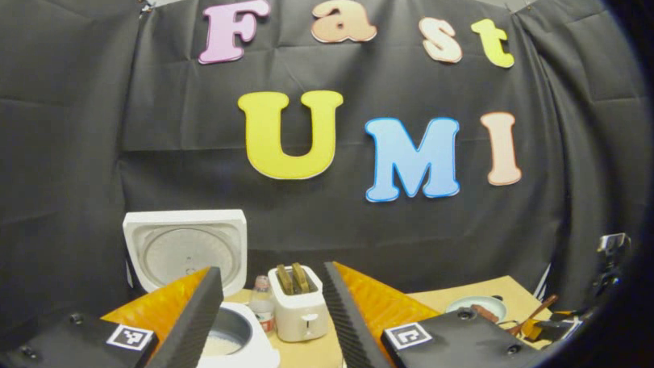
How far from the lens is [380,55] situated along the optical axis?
801mm

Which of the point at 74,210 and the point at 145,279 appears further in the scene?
the point at 74,210

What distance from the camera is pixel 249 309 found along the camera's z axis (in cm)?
52.8

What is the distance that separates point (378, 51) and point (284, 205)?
703mm

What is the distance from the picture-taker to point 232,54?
2.699 ft

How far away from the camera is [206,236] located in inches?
18.40

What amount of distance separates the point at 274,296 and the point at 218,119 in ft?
2.241

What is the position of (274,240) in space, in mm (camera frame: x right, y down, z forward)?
(-174, 224, 862)

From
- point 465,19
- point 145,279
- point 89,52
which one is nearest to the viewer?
point 145,279

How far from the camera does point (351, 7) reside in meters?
0.785

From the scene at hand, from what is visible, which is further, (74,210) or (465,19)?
(465,19)

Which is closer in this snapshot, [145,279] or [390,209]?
[145,279]

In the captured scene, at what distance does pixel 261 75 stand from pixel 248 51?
13.5 cm

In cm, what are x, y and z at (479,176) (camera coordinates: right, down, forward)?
(56.4, -1.3, 82.5)

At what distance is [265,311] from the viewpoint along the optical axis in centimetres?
56.4

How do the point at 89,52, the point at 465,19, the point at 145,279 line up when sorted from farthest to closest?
the point at 465,19 → the point at 89,52 → the point at 145,279

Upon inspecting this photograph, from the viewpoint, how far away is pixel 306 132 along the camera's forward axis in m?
0.850

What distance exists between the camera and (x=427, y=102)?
811 mm

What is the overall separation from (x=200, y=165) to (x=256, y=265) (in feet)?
1.510

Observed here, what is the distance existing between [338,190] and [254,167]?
29.4 cm

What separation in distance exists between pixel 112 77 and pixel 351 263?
125.4 cm

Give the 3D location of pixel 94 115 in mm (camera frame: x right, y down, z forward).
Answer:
(-845, -267, 627)

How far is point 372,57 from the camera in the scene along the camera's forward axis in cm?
80.4
